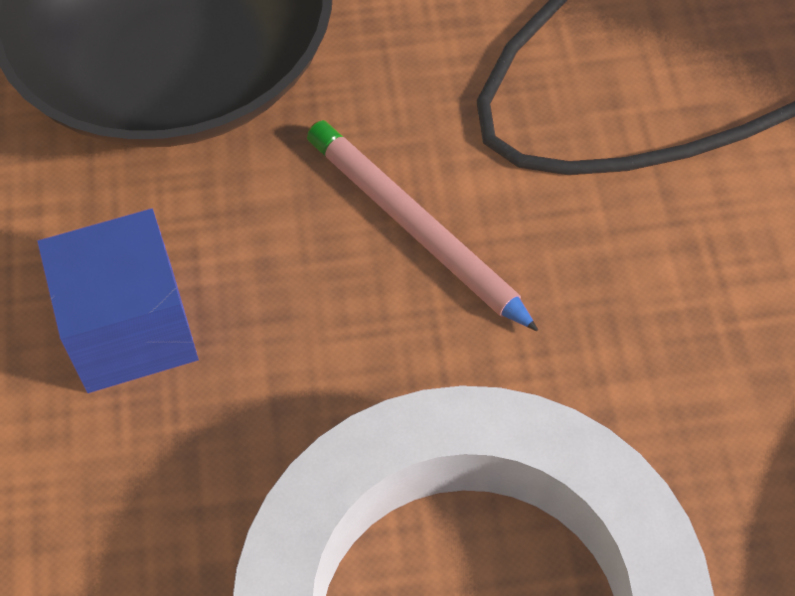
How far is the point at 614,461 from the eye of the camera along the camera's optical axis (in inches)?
13.28

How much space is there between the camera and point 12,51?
1.344 feet

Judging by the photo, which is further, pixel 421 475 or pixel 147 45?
pixel 147 45

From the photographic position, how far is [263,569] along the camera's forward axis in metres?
0.325

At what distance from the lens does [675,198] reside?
405mm

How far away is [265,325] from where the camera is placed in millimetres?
387

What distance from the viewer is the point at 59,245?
0.364 m

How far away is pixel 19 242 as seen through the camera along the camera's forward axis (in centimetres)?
40.3

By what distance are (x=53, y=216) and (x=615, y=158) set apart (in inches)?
6.70

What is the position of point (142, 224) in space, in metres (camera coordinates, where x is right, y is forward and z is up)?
(-0.069, 0.366, 0.020)

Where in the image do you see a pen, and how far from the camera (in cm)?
[419, 223], 39.3 cm

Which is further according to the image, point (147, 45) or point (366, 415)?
point (147, 45)

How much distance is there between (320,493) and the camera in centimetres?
33.5

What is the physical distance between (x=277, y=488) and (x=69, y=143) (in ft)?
0.482

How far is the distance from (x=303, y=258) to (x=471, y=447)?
89mm

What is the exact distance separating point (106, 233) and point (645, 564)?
0.542 feet

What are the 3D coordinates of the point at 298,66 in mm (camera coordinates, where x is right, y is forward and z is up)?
(-29, 398, 68)

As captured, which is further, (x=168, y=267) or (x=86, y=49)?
(x=86, y=49)
